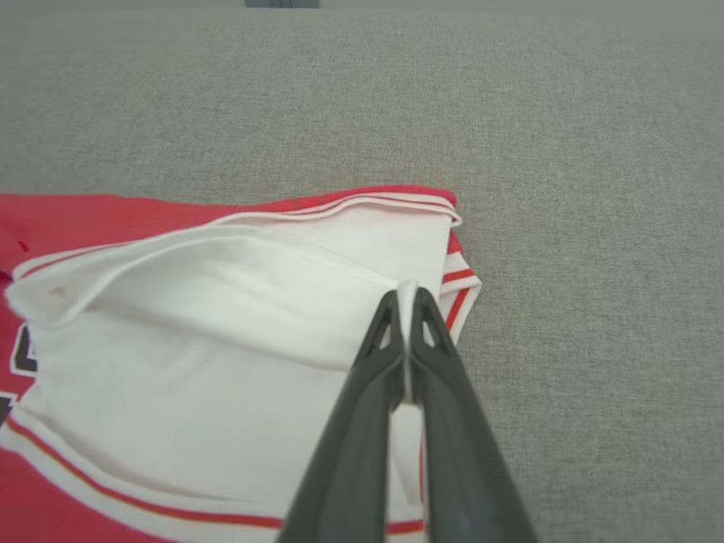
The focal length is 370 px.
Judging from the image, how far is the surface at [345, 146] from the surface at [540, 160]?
4.3 in.

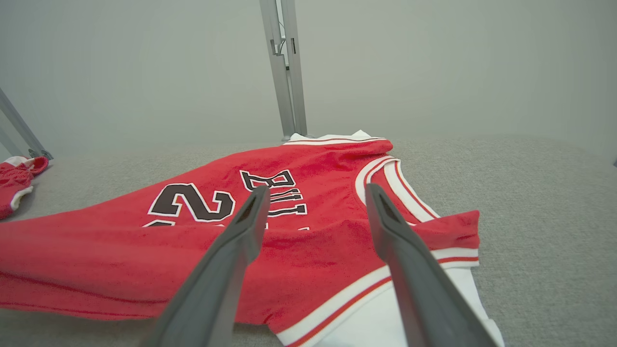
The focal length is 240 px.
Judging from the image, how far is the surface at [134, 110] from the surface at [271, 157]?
26.7 in.

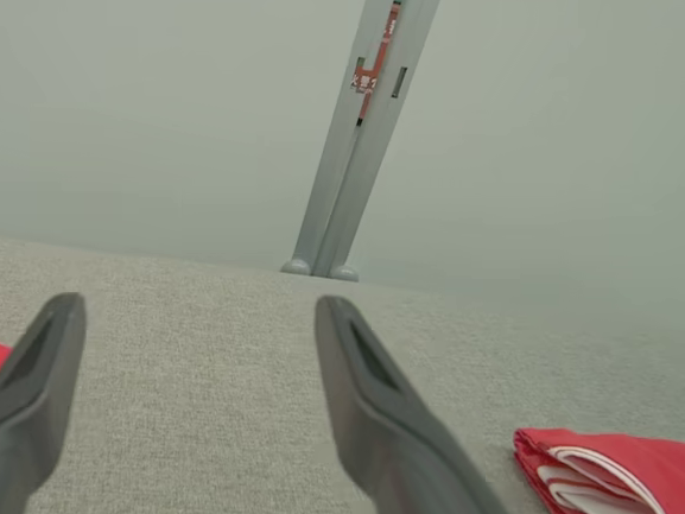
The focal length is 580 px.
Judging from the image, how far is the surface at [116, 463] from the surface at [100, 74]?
20.1 in.

